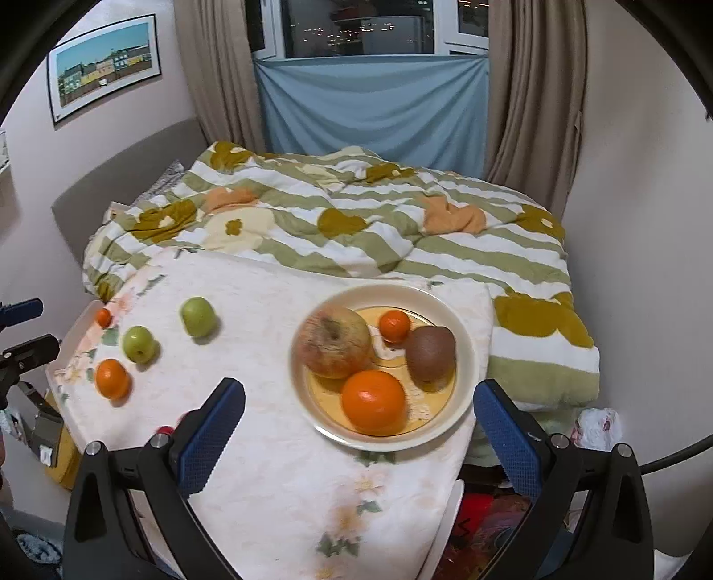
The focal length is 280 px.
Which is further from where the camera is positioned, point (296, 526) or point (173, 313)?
point (173, 313)

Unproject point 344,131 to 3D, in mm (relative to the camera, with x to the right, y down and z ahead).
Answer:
(-72, -992, 1338)

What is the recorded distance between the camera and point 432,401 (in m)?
0.256

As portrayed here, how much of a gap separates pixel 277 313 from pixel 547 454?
1.123 ft

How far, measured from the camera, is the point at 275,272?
0.417 m

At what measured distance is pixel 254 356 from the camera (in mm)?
312

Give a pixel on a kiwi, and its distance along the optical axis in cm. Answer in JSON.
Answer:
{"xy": [430, 353], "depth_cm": 25.4}

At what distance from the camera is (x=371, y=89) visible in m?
1.109

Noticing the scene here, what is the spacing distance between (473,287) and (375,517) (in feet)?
1.002

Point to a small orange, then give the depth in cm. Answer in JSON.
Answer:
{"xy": [394, 326], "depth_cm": 29.1}

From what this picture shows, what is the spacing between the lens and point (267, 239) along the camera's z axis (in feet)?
2.635

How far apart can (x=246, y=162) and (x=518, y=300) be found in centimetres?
111.7

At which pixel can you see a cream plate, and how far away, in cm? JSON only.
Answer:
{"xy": [465, 353], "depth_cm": 27.0}

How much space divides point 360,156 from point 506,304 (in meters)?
1.008

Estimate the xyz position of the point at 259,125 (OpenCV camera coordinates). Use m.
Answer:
(-0.580, -1.068, 1.292)

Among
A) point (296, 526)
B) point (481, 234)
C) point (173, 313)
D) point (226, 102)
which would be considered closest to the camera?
point (296, 526)

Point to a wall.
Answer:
[646,267]

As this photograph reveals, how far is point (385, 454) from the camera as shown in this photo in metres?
0.231

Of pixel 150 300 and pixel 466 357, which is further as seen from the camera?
pixel 150 300

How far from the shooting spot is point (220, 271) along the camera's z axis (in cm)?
42.7

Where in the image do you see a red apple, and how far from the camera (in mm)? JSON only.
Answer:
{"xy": [334, 341], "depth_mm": 246}

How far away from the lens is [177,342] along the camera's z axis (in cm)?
33.0
